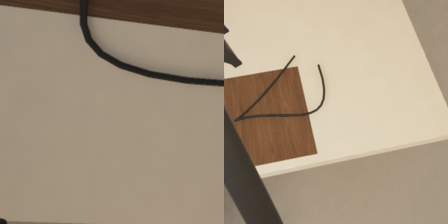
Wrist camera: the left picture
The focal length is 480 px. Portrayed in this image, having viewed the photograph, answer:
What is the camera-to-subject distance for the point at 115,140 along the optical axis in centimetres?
56.6

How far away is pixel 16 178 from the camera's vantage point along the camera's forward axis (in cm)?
62.9

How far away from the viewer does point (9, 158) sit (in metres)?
0.596

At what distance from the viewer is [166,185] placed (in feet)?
2.093

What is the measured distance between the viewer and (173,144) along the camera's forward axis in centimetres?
56.9

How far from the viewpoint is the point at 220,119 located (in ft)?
1.748

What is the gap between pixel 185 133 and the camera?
1.814 feet

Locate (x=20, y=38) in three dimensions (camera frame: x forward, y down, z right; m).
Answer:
(0.454, -0.066, -0.081)

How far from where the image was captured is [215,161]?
595mm

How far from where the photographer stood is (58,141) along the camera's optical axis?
1.867ft
